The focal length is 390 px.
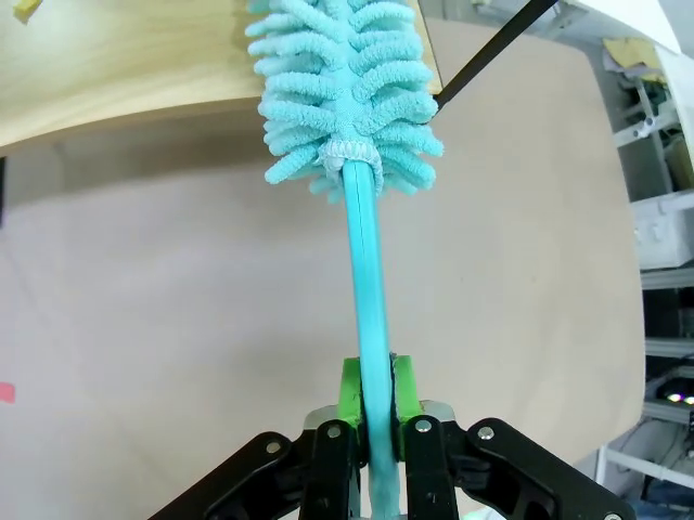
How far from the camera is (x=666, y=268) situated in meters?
1.26

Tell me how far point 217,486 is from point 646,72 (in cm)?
261.0

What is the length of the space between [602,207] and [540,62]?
22.0 cm

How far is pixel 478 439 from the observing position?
3.71 inches

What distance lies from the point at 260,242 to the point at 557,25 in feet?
2.81

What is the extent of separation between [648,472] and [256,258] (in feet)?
6.81

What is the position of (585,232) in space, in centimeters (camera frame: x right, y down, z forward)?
(30.4, -4.4, 45.0)

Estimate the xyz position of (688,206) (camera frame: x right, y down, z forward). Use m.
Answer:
(1.329, -0.236, 1.129)

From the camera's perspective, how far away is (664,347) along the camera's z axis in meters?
1.24

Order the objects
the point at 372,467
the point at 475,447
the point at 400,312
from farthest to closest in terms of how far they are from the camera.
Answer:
the point at 400,312 > the point at 372,467 > the point at 475,447

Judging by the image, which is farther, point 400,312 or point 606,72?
point 606,72

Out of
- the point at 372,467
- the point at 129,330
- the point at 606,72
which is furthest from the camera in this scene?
the point at 606,72

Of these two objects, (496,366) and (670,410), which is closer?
(496,366)

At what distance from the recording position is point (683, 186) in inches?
61.91

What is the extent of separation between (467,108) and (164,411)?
1.474 feet

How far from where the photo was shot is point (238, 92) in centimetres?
19.3

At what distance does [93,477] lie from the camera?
289mm

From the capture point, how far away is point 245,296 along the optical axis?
0.34 metres

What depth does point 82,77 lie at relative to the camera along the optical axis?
17.0 cm

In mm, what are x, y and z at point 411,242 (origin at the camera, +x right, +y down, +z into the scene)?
(59, -24, 386)

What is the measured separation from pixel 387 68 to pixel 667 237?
66.39 inches

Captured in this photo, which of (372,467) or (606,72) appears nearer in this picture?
(372,467)

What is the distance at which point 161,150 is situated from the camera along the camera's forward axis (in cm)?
33.1
